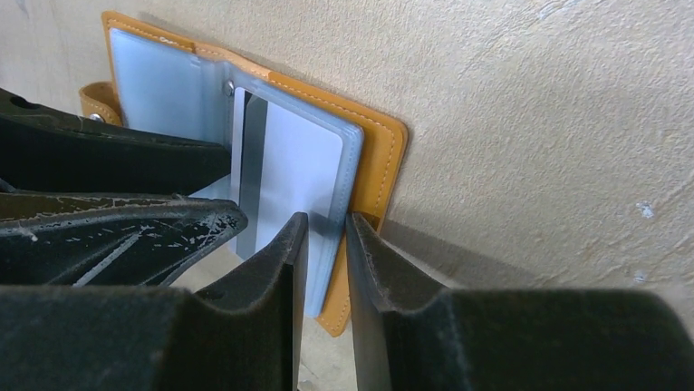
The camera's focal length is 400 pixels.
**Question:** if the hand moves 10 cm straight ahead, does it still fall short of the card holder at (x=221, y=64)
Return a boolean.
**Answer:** false

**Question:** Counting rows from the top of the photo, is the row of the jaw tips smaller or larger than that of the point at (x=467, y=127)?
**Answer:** larger

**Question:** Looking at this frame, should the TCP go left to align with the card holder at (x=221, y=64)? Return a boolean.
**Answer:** true

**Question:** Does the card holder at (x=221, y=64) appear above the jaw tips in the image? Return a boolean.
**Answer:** true

